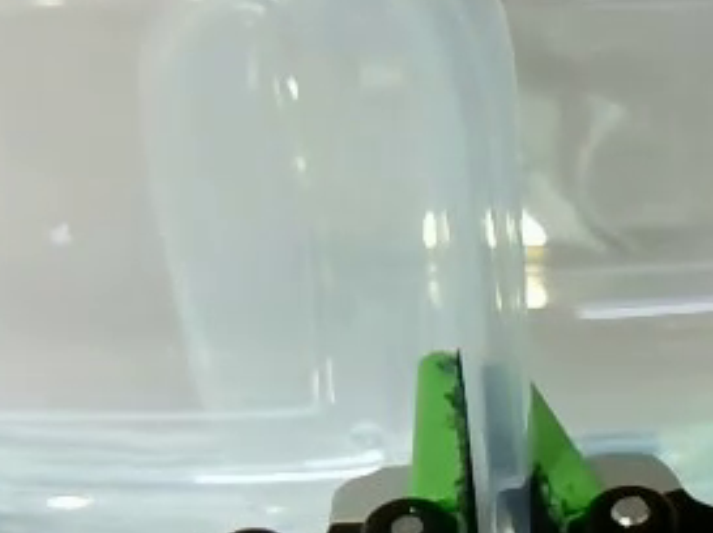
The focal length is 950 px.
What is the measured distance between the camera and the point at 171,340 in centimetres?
38.2

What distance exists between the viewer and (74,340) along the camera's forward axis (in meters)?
0.390

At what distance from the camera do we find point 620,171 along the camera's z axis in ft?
1.163

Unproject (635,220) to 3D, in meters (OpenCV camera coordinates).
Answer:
(0.111, -0.018, 0.366)

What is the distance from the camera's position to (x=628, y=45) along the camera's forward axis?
1.076ft

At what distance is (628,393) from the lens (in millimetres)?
412

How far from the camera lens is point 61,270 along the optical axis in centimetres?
37.5

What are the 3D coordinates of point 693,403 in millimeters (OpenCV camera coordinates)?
(153, 65, 413)

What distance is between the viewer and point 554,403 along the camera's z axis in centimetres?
41.8

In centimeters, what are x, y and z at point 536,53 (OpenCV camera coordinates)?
(6.5, -7.7, 33.3)

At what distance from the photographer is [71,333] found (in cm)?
38.8

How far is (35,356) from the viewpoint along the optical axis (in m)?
0.397

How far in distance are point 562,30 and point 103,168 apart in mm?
178
